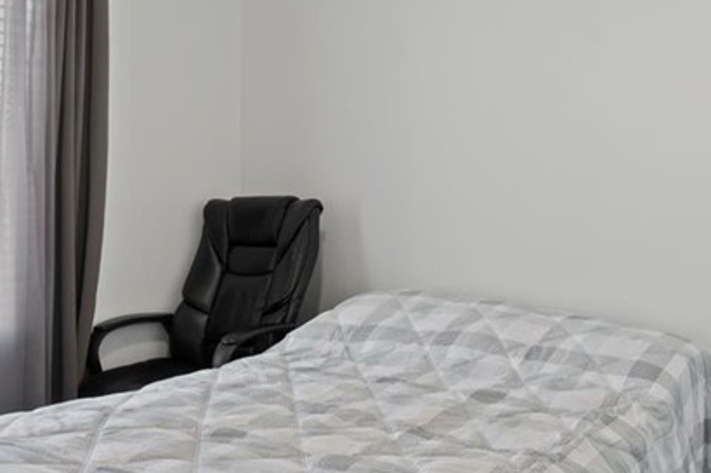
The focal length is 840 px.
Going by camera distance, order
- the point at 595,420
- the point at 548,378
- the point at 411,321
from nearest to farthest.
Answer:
the point at 595,420 → the point at 548,378 → the point at 411,321

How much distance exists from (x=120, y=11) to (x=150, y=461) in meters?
2.13

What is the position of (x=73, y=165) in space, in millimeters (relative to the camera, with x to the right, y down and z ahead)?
(-975, -262, 3223)

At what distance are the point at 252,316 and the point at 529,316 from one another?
3.98 feet

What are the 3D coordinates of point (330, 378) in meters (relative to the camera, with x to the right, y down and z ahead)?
(-0.06, 0.43, 2.61)

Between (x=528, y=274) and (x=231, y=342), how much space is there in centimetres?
109

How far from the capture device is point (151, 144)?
366 cm

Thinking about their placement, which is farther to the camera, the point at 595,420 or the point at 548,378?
the point at 548,378

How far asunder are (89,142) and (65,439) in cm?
150

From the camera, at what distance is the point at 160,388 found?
8.15 ft

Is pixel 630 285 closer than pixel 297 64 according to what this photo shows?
Yes

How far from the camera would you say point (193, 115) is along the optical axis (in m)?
3.82

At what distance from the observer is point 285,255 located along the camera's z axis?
11.6 ft

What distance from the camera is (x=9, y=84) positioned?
3.11m

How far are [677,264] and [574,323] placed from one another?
0.43m

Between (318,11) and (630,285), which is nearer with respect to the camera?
(630,285)

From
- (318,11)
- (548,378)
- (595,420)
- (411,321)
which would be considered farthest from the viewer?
(318,11)

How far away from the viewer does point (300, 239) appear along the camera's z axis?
350 cm

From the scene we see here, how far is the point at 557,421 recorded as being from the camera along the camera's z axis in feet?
6.88

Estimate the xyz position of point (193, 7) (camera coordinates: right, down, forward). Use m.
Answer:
(-0.67, -1.00, 3.78)

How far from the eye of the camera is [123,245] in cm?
359

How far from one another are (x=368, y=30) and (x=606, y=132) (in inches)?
46.5

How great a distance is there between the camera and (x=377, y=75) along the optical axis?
3.52 m
